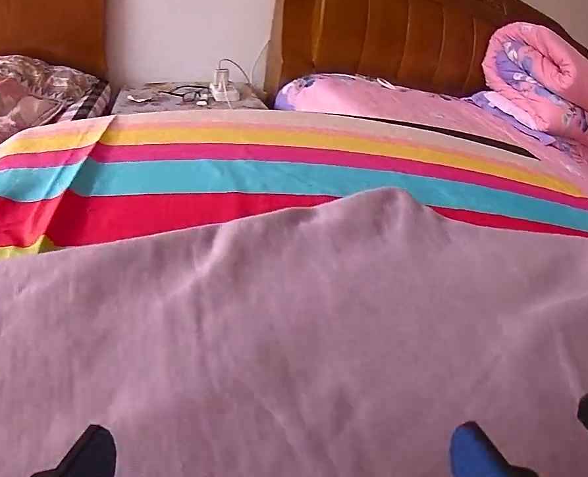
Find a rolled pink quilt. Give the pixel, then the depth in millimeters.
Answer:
[556, 87], 1195 millimeters

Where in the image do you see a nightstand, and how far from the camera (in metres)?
[187, 97], 1.265 metres

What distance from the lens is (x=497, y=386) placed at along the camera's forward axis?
184 mm

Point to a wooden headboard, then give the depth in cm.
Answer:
(405,21), 140.1 cm

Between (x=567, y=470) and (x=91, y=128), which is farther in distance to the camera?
(x=91, y=128)

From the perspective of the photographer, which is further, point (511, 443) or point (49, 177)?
point (49, 177)

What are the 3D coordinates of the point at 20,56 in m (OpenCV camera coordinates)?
(-0.909, -0.679, 1.066)

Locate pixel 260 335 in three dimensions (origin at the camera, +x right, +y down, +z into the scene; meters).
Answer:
(-0.016, 0.046, 0.189)

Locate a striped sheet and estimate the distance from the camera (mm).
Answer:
[220,172], 351 mm

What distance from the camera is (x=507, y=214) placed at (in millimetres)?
388

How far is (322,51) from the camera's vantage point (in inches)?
54.65

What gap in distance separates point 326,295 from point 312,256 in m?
0.032

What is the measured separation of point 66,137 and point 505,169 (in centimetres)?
55.6

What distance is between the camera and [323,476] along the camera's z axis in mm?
134

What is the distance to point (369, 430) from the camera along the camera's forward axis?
15.6 centimetres

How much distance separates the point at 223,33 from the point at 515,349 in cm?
153.0

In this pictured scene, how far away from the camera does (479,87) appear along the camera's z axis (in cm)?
161.9

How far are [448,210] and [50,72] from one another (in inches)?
53.22

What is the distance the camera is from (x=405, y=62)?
148.1 centimetres

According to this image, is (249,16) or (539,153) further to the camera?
(249,16)

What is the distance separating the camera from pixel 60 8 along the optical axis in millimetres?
1100
